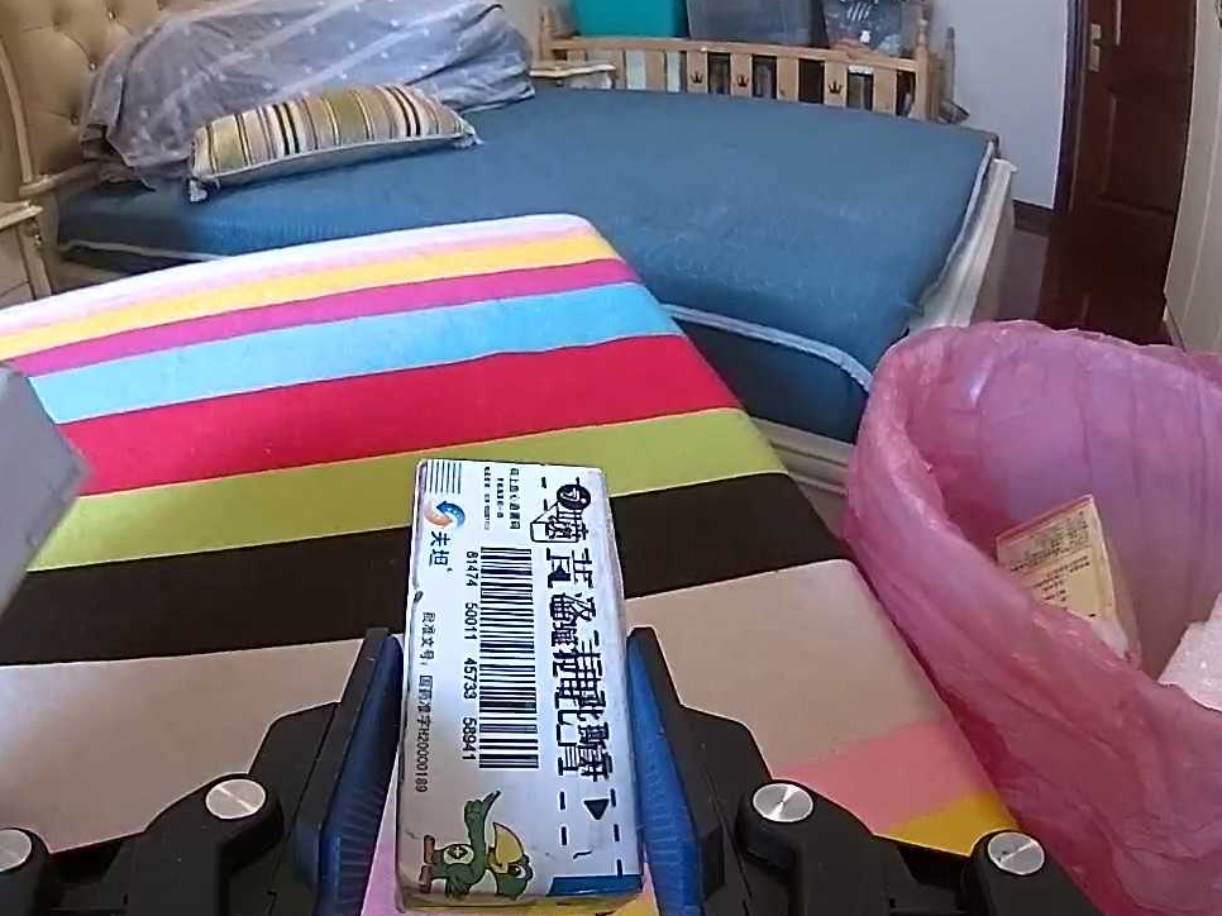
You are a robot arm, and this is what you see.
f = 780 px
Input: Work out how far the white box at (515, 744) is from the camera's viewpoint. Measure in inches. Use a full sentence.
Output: Relative to the camera, the white box at (515, 744) sits at a depth of 3.9in.
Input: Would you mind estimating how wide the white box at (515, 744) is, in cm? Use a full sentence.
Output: A grasp on the white box at (515, 744) requires a jaw opening of about 3.0cm.
